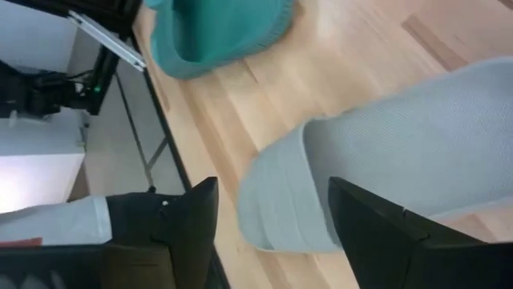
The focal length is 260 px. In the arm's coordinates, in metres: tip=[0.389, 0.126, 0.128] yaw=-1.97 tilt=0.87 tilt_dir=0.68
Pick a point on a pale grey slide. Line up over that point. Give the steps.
Pale grey slide: at (419, 147)
Spot straight below the gripper: (382, 169)
Gap right in the picture ≈ 0.023 m
Gap up in the picture ≈ 0.016 m
Picture right, in the arm's axes = (cos(yaw), sin(yaw)) = (cos(-1.97), sin(-1.97)) = (-0.389, -0.921)
Picture up, in the arm's axes = (-sin(yaw), cos(yaw)) = (0.921, -0.389)
Move = gap right × picture right + gap up × picture up = 0.023 × (-0.389, -0.921) + 0.016 × (0.921, -0.389) = (0.006, -0.027) m
Target = tip + move = (0.389, 0.126) + (0.006, -0.027) = (0.395, 0.099) m
Length of the move = √(0.006² + (-0.027)²) = 0.028 m
Lined up before moving (within 0.02 m)? 0.028 ≥ 0.02, so no
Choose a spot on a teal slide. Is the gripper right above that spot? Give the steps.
Teal slide: at (209, 31)
Spot straight below the gripper: (382, 169)
Gap right in the picture ≈ -0.198 m
Gap up in the picture ≈ 0.155 m
Picture right, in the arm's axes = (cos(yaw), sin(yaw)) = (cos(-1.97), sin(-1.97)) = (-0.389, -0.921)
Picture up, in the arm's axes = (-sin(yaw), cos(yaw)) = (0.921, -0.389)
Move = gap right × picture right + gap up × picture up = -0.198 × (-0.389, -0.921) + 0.155 × (0.921, -0.389) = (0.220, 0.122) m
Target = tip + move = (0.389, 0.126) + (0.220, 0.122) = (0.609, 0.248) m
Length of the move = √(0.220² + 0.122²) = 0.252 m
Lined up (within 0.02 m)? 0.252 ≥ 0.02, so no
